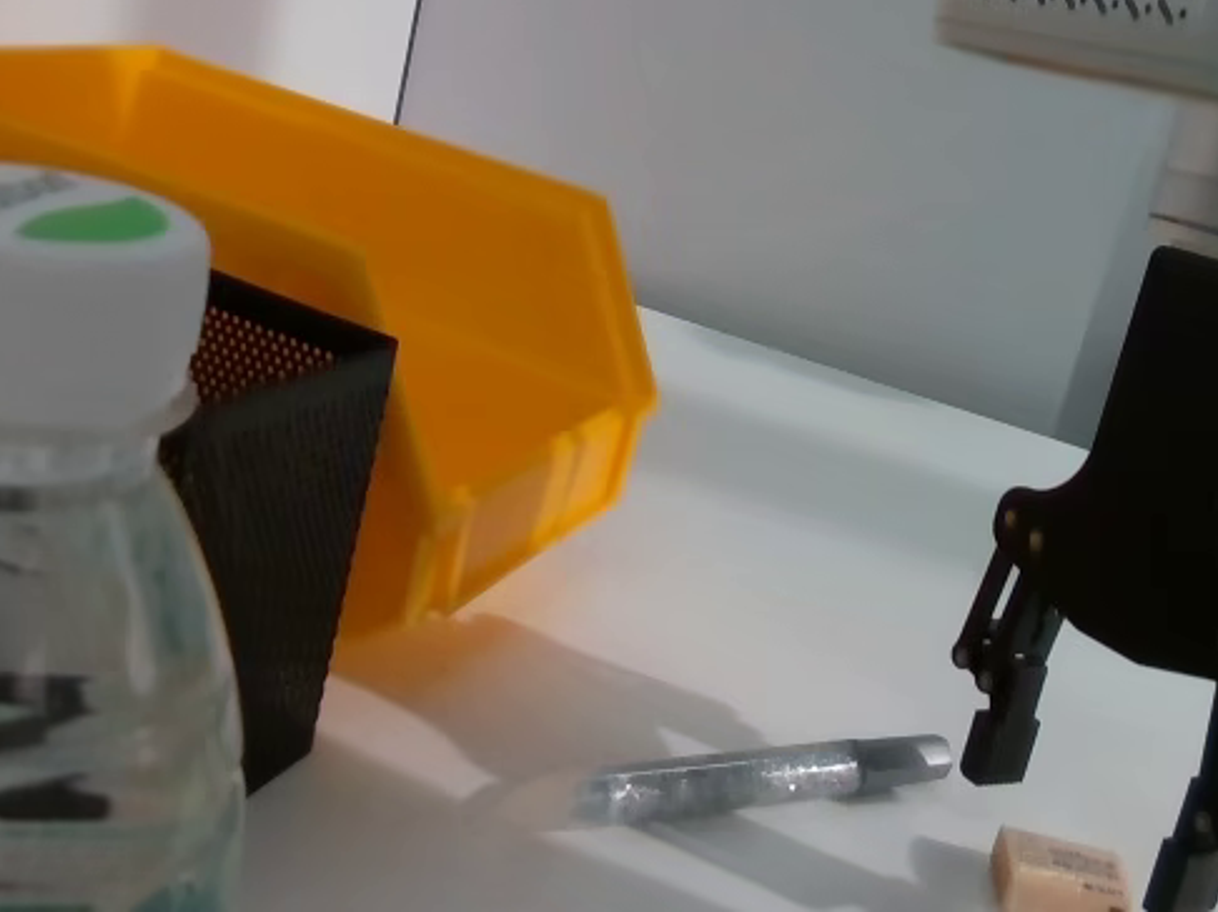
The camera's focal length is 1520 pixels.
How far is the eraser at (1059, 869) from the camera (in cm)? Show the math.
Actual size ≈ 3.5 cm
Opposite edges: (991, 869), (1124, 869)
Size in pixels = 1124 - 991 = 133 px
Distance = focal length · actual size / size in pixels = 1520 · 3.5 / 133 = 40.0 cm
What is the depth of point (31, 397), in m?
0.14
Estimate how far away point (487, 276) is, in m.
0.50
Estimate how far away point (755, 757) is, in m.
0.41
